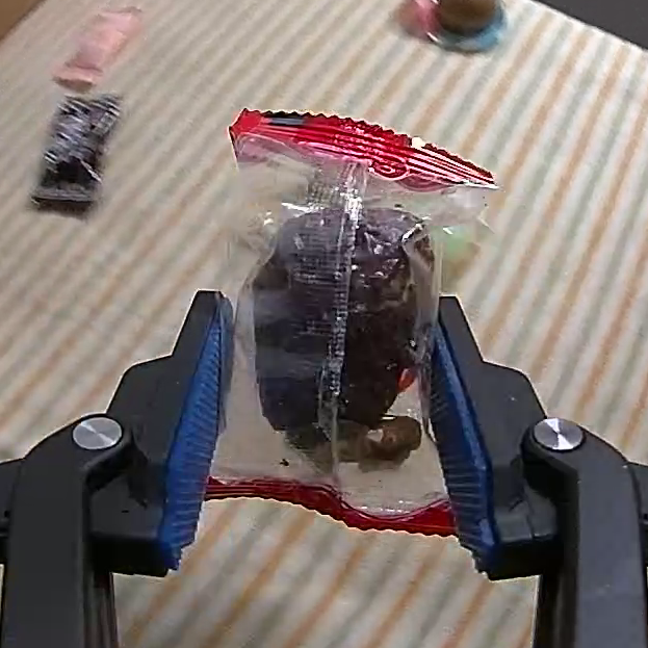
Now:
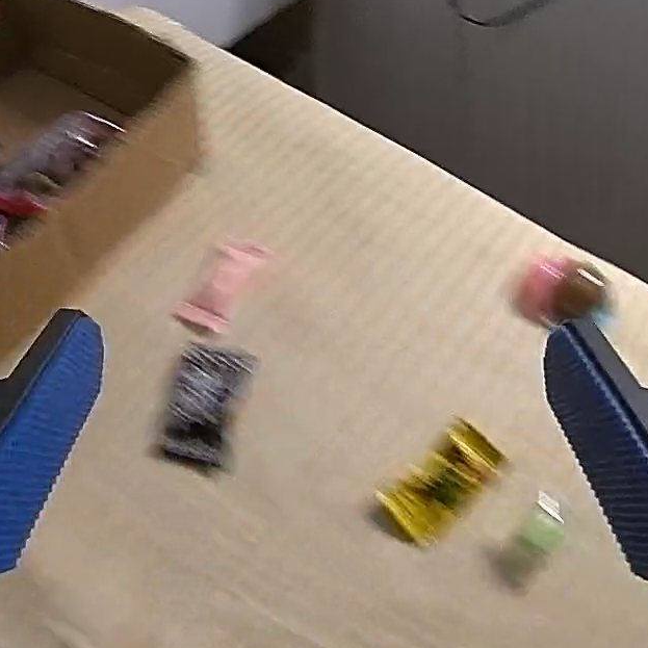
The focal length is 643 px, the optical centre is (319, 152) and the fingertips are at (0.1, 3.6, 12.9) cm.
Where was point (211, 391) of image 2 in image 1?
[80, 131]
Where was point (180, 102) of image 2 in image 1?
out of view
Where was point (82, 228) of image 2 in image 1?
out of view
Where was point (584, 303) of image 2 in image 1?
[473, 14]
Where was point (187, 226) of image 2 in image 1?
[68, 3]
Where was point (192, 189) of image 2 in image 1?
out of view
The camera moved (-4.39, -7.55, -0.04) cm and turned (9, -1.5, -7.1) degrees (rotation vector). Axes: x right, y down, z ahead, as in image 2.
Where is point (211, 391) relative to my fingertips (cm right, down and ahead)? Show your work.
Same point in image 1: (80, 131)
Lens distortion: too large to triangulate
Depth ~ 23.6 cm
Right of the camera ~ -4.2 cm
Down from the camera ~ 9.4 cm
From the fingertips = (right, down, depth) - fingertips = (-4.2, 9.4, 23.6) - (0.1, 3.6, 12.9) = (-4.3, 5.8, 10.7) cm
Would closing now pinch that exact spot? no
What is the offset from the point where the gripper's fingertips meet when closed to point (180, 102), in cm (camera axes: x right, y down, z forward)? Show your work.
Same point in image 1: out of view, so can't triangulate
Depth ~ 28.3 cm
Right of the camera = (x - centre x) * depth / focal length = (180 - 319) * 28.3 / 643 = -6.1 cm
Down from the camera = (y - centre y) * depth / focal length = (102 - 152) * 28.3 / 643 = -2.2 cm
From the fingertips = (right, down, depth) - fingertips = (-6.1, -2.2, 28.3) - (0.1, 3.6, 12.9) = (-6.2, -5.8, 15.4) cm
Would closing now pinch that exact spot? no
